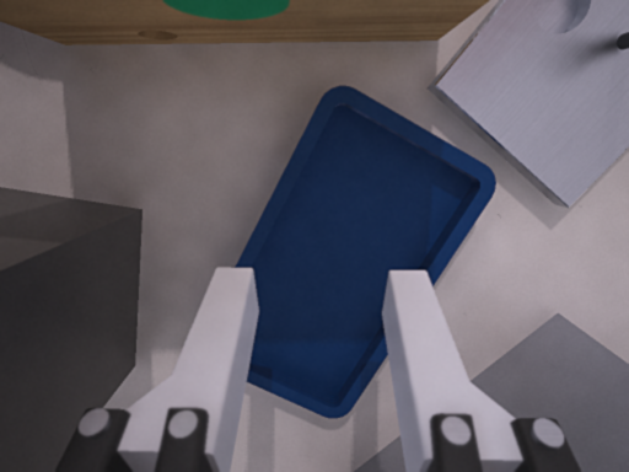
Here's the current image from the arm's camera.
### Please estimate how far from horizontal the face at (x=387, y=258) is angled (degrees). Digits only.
0

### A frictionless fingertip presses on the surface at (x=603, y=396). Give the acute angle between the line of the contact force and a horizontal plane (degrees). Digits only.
0

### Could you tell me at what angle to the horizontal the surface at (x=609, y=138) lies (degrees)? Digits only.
0

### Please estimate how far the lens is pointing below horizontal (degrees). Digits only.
75

